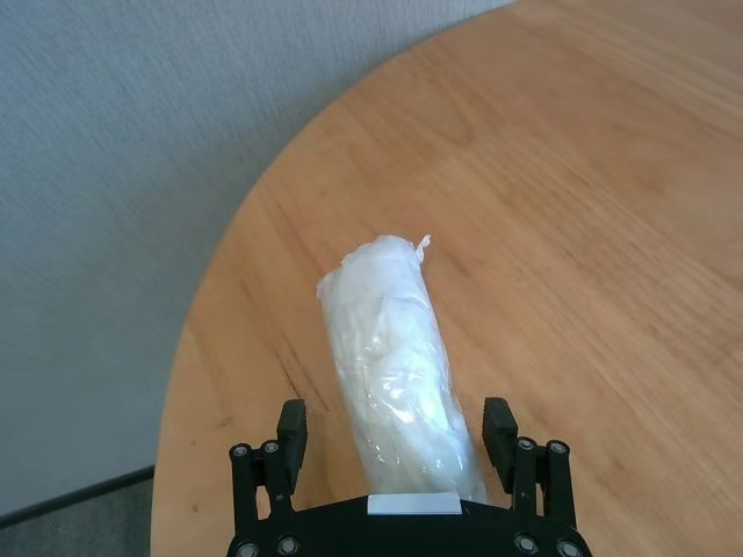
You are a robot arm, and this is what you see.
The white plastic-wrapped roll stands 5 cm high.
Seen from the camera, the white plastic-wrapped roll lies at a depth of 16 cm.
